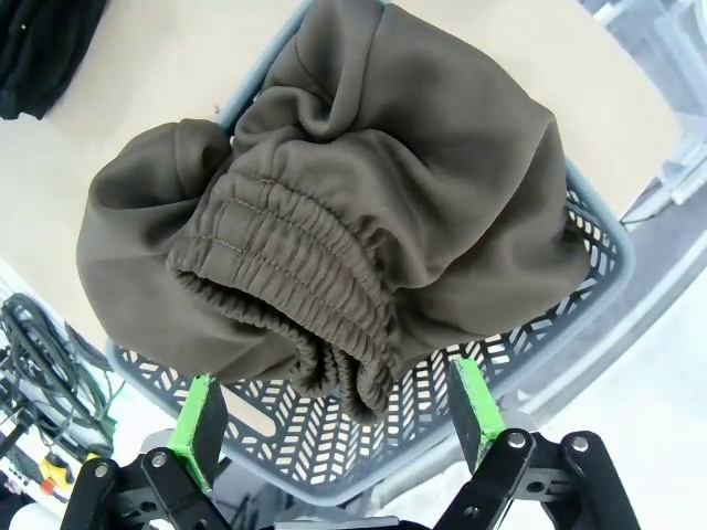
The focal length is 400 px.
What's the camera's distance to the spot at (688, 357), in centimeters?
97.9 cm
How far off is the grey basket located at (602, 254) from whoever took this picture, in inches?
7.8 in
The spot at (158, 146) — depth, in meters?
0.169 m
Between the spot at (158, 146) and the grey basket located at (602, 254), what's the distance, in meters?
0.241 m
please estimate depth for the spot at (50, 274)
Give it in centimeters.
40.1 cm
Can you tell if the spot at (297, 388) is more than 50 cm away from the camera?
no
